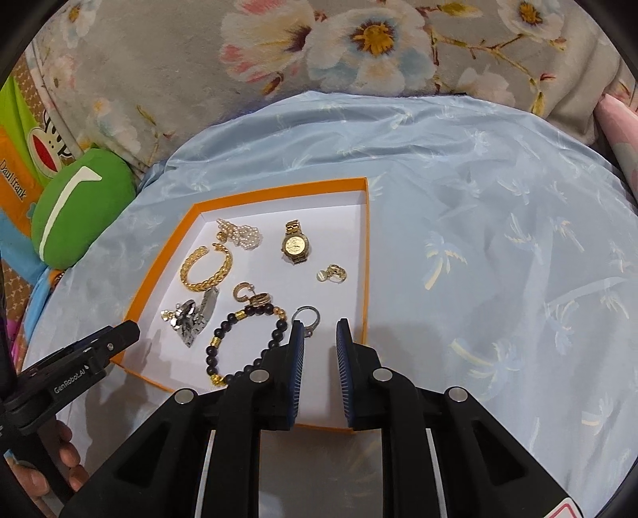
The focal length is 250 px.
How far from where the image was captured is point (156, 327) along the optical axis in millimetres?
195

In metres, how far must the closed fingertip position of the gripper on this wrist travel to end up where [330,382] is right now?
0.035

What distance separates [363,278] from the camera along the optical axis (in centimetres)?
18.3

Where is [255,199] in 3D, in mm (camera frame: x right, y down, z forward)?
(-71, -74, 254)

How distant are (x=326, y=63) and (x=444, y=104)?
0.680 feet

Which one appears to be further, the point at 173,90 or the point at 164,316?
the point at 173,90

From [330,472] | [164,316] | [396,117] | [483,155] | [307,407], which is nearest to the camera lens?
[330,472]

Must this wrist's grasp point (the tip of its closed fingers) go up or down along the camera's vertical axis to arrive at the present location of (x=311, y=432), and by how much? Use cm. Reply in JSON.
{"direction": "down", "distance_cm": 5.7}

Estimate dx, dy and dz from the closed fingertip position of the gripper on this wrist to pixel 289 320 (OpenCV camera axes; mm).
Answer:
(-23, 1, 45)

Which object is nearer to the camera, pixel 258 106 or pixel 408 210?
pixel 408 210

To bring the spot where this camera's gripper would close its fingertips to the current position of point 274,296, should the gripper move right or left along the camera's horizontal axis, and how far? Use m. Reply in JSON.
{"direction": "left", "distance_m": 0.037}

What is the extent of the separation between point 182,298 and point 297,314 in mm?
123

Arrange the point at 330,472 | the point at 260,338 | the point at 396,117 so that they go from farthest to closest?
the point at 396,117
the point at 260,338
the point at 330,472

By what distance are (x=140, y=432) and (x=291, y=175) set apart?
1.067 ft

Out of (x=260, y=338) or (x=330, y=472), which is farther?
(x=260, y=338)

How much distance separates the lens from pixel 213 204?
0.869 ft

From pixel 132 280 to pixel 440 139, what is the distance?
0.448 m

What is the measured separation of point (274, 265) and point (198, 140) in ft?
1.158

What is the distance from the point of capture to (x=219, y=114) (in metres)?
0.394

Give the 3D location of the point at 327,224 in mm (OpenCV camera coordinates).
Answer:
(6, -41, 231)

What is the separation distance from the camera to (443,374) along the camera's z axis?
0.123m

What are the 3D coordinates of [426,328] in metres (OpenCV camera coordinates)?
(0.069, 0.039, 0.147)

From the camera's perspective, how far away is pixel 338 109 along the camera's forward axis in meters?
0.303

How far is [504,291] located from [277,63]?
1.477ft

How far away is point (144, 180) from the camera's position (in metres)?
0.491

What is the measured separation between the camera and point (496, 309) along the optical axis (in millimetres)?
135

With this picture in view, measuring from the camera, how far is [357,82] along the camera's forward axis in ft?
1.100
